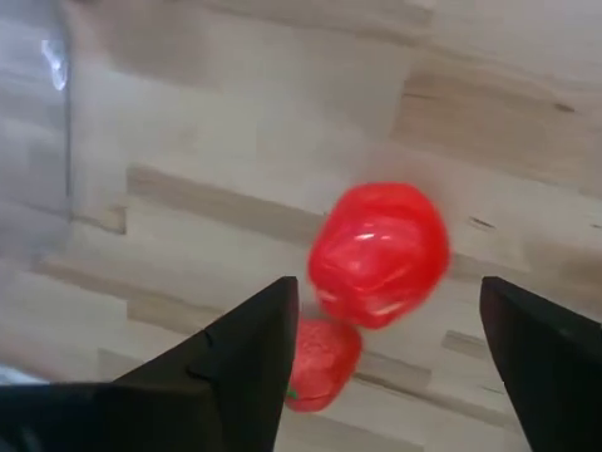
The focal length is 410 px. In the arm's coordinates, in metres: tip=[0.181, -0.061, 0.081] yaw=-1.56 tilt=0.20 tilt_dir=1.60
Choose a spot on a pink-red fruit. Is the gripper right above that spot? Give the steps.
Pink-red fruit: pixel (379, 255)
Where the gripper would land: (415, 229)
Offset right in the image: about -0.012 m
Offset up in the image: about -0.008 m
Image right, in the arm's axes = (cos(yaw), sin(yaw)) = (cos(-1.56), sin(-1.56)) = (0.011, -1.000)
Image up, in the arm's axes = (-sin(yaw), cos(yaw)) = (1.000, 0.011)
Move = offset right * image right + offset up * image up = -0.012 * (0.011, -1.000) + (-0.008) * (1.000, 0.011) = (-0.008, 0.012) m
Target = tip + move = (0.181, -0.061) + (-0.008, 0.012) = (0.173, -0.049) m
Length of the move = sqrt((-0.008)^2 + 0.012^2) = 0.014 m
Lined up (within 0.02 m)? 0.014 < 0.02, so yes
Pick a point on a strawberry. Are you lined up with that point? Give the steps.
Strawberry: pixel (320, 364)
Where the gripper would land: (415, 229)
Offset right in the image: about -0.042 m
Offset up in the image: about -0.075 m
Image right, in the arm's axes = (cos(yaw), sin(yaw)) = (cos(-1.56), sin(-1.56)) = (0.011, -1.000)
Image up, in the arm's axes = (-sin(yaw), cos(yaw)) = (1.000, 0.011)
Move = offset right * image right + offset up * image up = -0.042 * (0.011, -1.000) + (-0.075) * (1.000, 0.011) = (-0.075, 0.041) m
Target = tip + move = (0.181, -0.061) + (-0.075, 0.041) = (0.106, -0.020) m
Length of the move = sqrt((-0.075)^2 + 0.041^2) = 0.085 m
Lined up (within 0.02 m)? 0.085 >= 0.02, so no
